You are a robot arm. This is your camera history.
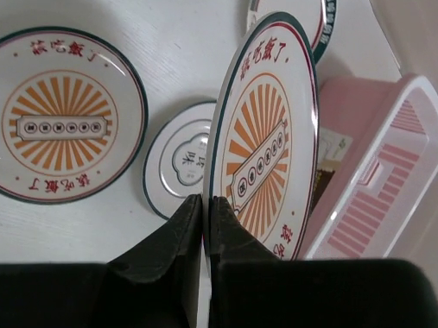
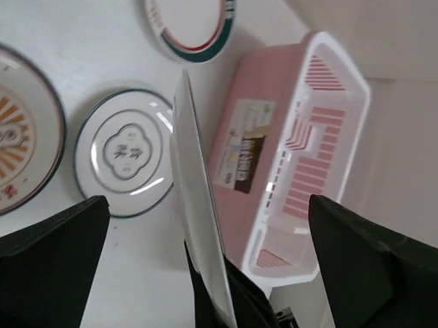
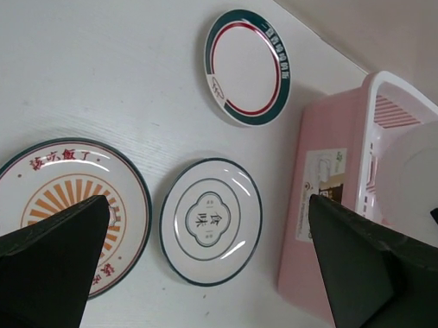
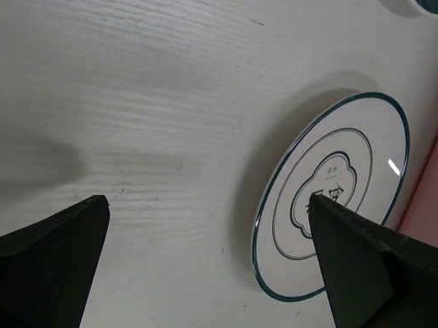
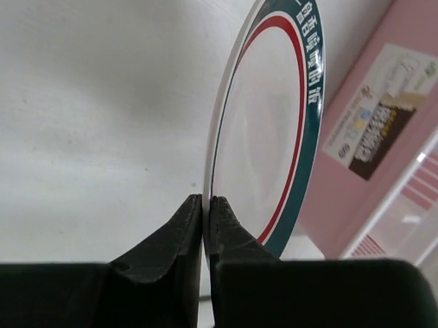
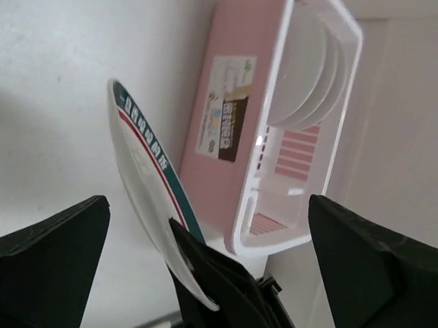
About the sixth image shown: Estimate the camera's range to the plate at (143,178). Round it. 0.25 metres
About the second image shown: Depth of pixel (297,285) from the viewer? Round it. 0.94 metres
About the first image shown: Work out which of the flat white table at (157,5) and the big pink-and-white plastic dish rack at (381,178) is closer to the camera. the flat white table
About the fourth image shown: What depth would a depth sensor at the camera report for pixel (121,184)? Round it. 0.17 metres
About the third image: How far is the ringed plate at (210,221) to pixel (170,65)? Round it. 0.22 metres
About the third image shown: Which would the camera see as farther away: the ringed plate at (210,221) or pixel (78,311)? the ringed plate at (210,221)
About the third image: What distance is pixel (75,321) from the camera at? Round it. 0.12 metres
